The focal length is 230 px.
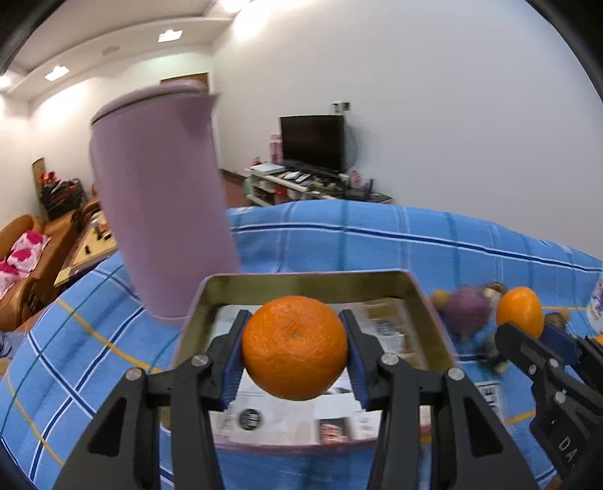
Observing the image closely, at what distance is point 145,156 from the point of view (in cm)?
13.8

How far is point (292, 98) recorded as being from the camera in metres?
1.857

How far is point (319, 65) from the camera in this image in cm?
143.4

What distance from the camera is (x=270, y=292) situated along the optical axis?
0.750 feet

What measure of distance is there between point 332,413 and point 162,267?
0.192m

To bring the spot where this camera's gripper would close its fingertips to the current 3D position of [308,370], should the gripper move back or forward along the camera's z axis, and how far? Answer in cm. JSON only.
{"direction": "back", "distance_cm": 5.1}

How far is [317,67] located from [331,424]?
7.174 ft

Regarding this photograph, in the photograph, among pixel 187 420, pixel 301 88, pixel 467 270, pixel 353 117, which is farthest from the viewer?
pixel 301 88

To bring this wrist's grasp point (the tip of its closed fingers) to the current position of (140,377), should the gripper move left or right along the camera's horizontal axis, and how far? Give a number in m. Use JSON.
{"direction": "left", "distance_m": 0.055}

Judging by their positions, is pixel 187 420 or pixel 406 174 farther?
pixel 406 174

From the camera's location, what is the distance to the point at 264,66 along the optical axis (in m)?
1.951

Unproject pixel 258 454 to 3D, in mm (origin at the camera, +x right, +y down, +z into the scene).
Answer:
(-22, 116, 99)

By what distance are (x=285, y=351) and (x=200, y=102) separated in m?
0.184

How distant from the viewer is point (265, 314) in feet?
0.308

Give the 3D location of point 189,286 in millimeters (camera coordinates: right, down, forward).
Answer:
(-104, 28, 210)

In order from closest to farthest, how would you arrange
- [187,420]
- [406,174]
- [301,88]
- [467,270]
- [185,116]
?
[187,420], [185,116], [467,270], [406,174], [301,88]

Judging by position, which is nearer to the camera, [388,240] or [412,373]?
[412,373]

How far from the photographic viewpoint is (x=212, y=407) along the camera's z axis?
0.210ft

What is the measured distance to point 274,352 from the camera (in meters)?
0.082

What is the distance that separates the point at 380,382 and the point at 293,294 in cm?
16.4

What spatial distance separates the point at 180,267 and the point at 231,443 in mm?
158

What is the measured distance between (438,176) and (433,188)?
0.277 ft

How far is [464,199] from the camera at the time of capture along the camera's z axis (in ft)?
3.440

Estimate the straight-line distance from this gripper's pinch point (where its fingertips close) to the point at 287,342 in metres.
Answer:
0.047

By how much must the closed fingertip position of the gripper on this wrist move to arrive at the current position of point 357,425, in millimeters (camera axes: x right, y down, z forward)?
(45, 88, 2)

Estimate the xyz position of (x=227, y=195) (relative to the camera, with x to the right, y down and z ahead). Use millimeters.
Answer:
(-956, -873, 3058)

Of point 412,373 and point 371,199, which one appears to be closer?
point 412,373
